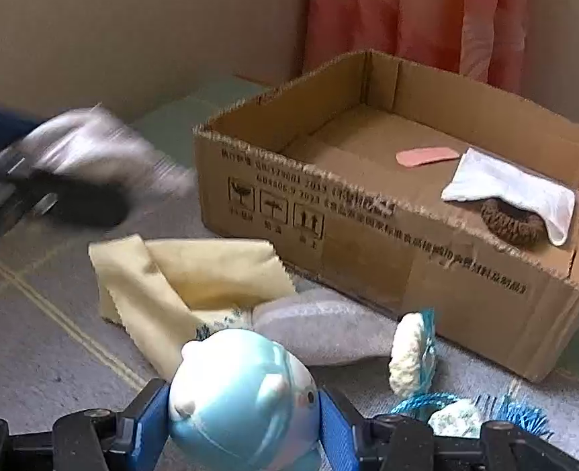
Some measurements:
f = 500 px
Judging by eye, the point at column 515, row 133 is forty-three centimetres from the camera.
Comparing the point at column 346, row 441 with the point at column 498, row 453, the nearer to the camera is the point at column 498, row 453.
A string stretched from the point at column 498, row 453 to the point at column 142, row 63 would measure fifty-one centimetres.
Measured in 3D, the distance from the point at column 317, row 313 to the point at column 522, row 132 is twenty-nine centimetres.
Checking the point at column 317, row 313 against the point at column 457, row 119, the one with less depth is the point at column 317, row 313.
